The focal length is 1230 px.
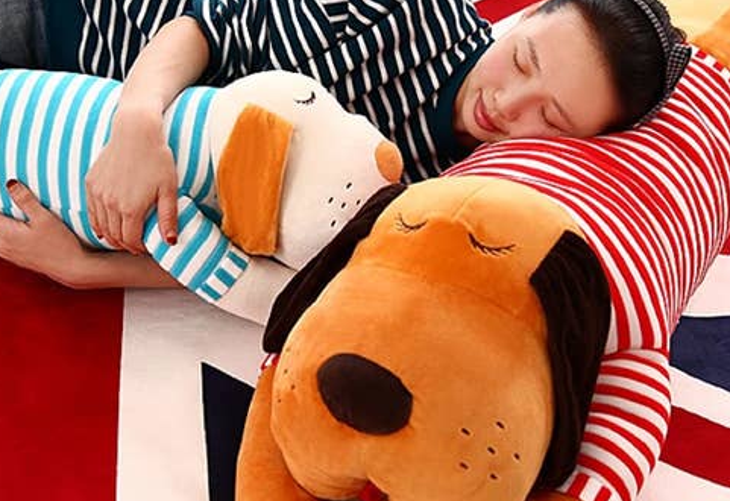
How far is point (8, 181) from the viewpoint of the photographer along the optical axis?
1.06 metres

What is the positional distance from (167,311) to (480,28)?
42 cm

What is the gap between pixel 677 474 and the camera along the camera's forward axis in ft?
3.33

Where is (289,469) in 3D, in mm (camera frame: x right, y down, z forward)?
(-52, 151, 848)

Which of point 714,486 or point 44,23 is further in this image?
point 44,23

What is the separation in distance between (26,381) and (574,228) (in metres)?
0.48

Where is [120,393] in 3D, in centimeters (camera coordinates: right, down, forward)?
(-21, 12, 103)

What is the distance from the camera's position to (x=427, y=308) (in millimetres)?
771

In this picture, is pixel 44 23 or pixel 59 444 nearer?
pixel 59 444

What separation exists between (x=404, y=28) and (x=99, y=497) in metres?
0.52

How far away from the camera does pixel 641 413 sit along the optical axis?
904mm

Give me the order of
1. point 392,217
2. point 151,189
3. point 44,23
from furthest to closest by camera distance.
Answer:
point 44,23 → point 151,189 → point 392,217

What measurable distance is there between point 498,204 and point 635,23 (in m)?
0.29

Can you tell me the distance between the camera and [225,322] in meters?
1.12

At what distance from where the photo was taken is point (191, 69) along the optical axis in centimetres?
113

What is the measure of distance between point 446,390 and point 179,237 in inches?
13.8

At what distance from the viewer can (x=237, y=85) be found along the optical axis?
40.3 inches

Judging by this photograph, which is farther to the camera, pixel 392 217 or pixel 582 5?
pixel 582 5

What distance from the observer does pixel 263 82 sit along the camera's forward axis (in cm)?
101

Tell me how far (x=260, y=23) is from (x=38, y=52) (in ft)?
0.86

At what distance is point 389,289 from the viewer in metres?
0.78

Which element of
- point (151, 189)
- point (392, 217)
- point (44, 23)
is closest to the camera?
point (392, 217)

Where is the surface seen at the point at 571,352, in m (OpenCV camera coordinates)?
(0.13, 0.07, 0.81)
